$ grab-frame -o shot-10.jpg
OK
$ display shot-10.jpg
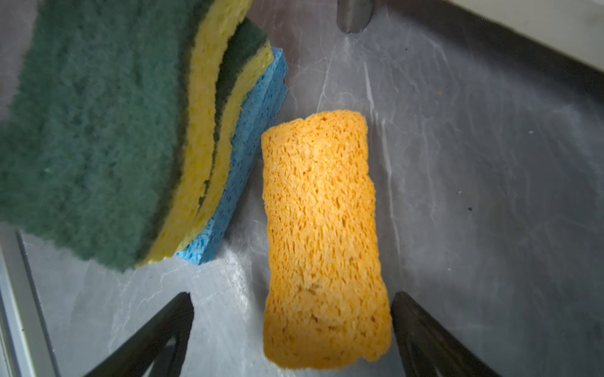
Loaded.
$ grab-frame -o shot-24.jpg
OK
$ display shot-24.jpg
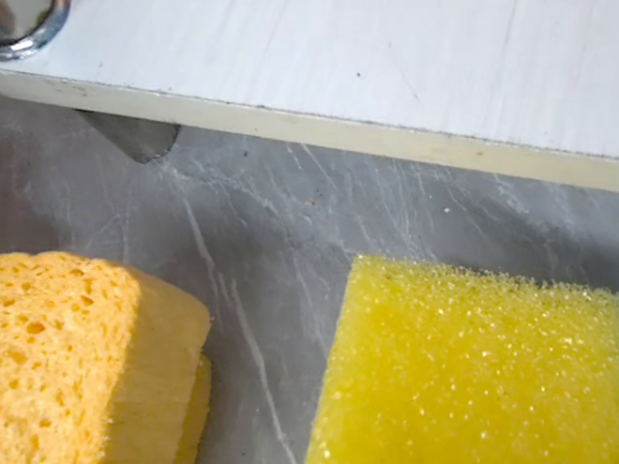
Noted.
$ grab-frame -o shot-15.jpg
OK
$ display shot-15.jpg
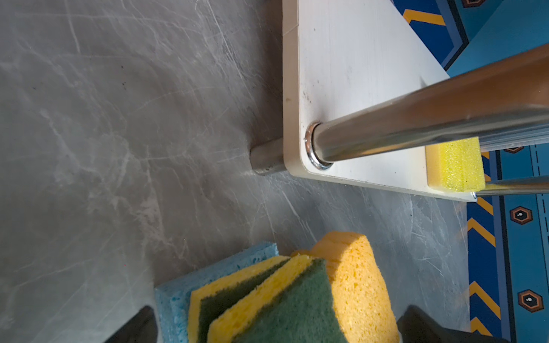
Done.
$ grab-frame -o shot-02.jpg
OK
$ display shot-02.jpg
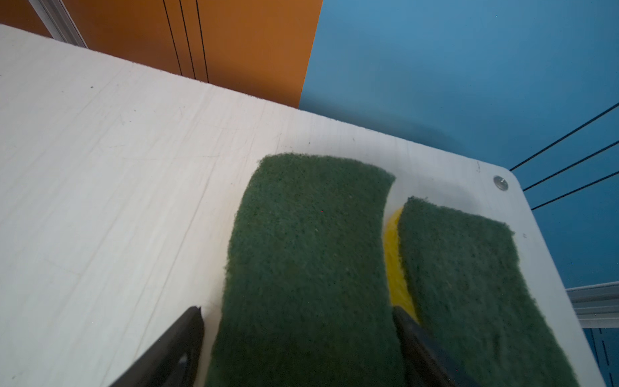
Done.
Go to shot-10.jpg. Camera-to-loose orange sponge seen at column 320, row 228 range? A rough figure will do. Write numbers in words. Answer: ninety-seven millimetres
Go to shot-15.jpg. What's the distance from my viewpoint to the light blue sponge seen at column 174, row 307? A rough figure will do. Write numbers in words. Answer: one hundred thirty-two millimetres
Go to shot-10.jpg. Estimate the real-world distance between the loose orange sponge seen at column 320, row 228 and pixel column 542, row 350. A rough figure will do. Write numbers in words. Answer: one hundred twenty-five millimetres
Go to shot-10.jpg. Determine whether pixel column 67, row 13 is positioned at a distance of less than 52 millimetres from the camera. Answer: no
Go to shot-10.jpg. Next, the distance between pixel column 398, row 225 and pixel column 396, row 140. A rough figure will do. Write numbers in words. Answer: forty-nine millimetres
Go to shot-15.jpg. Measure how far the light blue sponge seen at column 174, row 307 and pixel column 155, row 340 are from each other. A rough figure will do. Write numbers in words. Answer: forty millimetres
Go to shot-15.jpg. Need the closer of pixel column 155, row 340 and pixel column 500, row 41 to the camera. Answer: pixel column 155, row 340
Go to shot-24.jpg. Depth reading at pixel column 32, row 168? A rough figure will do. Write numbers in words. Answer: three hundred four millimetres
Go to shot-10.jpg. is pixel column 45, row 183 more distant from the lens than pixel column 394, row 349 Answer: no
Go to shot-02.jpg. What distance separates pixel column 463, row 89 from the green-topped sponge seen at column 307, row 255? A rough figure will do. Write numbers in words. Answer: two hundred ninety-seven millimetres
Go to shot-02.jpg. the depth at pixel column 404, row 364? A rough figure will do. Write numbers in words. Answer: eighty-six millimetres
